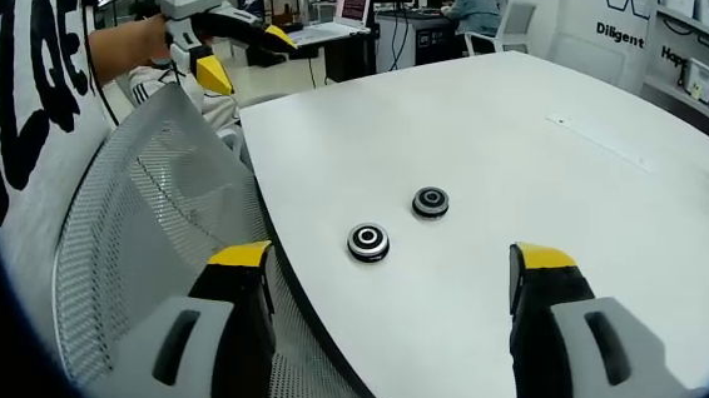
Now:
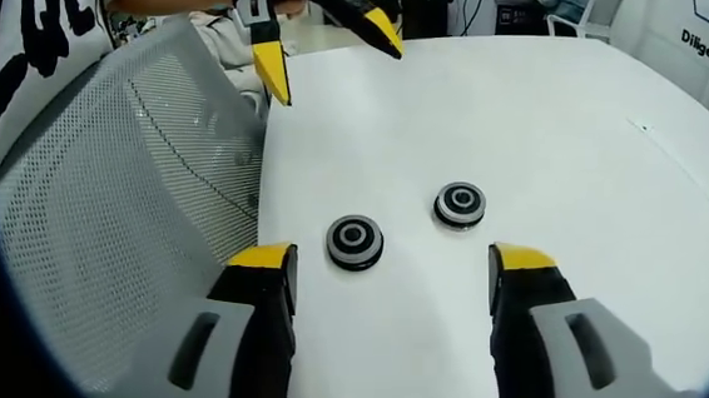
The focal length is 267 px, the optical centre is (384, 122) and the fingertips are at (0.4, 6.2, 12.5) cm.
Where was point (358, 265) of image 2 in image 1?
[374, 257]
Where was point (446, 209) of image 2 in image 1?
[422, 206]
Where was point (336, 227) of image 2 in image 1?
[354, 232]
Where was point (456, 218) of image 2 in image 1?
[430, 210]
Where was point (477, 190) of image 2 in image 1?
[441, 190]
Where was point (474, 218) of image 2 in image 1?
[442, 209]
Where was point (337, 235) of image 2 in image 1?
[356, 237]
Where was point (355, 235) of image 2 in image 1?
[369, 236]
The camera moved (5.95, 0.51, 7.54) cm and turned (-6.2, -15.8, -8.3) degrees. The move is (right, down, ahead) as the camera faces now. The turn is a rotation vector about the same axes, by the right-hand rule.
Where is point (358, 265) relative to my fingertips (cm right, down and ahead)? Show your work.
Match in image 1: (374, 257)
Lens distortion: significant, but it mostly cancels in the depth
With the camera's turn undone = (374, 257) rotated by (6.2, 15.8, 8.3) degrees = (430, 227)
Shift in x = 430 - 358 = 72 px
Pixels from centre = 430 - 384 = 46 px
Depth = (focal length * move right - pixels from centre * move ahead) / shift = (267 * 5.95 - 46 * 7.54) / 72 = (1588.65 - 346.84) / 72 = 1241.81 / 72 = 17.2 cm
Right of the camera: about -1.9 cm
Down from the camera: about 10.4 cm
From the fingertips = (right, down, depth) - fingertips = (-1.9, 10.4, 17.2) - (0.4, 6.2, 12.5) = (-2.3, 4.2, 4.7) cm
Would closing now pinch that exact spot? no
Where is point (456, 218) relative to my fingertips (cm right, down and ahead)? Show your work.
Match in image 1: (430, 210)
Lens distortion: small
With the camera's turn undone = (430, 210) rotated by (6.2, 15.8, 8.3) degrees = (496, 196)
Shift in x = 496 - 456 = 40 px
Pixels from centre = 496 - 384 = 112 px
Depth = (focal length * move right - pixels from centre * move ahead) / shift = (267 * 5.95 - 112 * 7.54) / 40 = (1588.65 - 844.48) / 40 = 744.17 / 40 = 18.6 cm
Right of the camera: about 5.4 cm
Down from the camera: about 7.3 cm
From the fingertips = (right, down, depth) - fingertips = (5.4, 7.3, 18.6) - (0.4, 6.2, 12.5) = (5.0, 1.1, 6.1) cm
Would closing now pinch that exact spot? no
